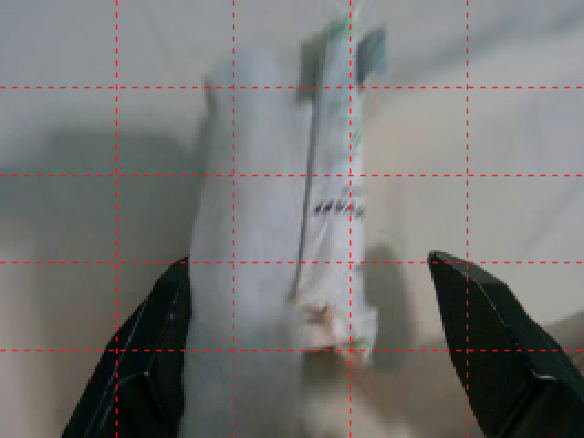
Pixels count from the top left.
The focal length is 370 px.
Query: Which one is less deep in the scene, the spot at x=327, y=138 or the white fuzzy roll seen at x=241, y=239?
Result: the white fuzzy roll seen at x=241, y=239
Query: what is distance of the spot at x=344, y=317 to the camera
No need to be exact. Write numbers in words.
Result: nine centimetres
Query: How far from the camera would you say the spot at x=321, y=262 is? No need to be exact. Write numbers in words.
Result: nine centimetres
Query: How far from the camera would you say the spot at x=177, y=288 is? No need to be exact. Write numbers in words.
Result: seven centimetres
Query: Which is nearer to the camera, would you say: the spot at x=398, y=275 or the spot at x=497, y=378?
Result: the spot at x=497, y=378
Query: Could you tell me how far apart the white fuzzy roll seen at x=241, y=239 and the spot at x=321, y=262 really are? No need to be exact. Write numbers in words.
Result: two centimetres
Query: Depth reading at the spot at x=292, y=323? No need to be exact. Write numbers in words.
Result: eight centimetres
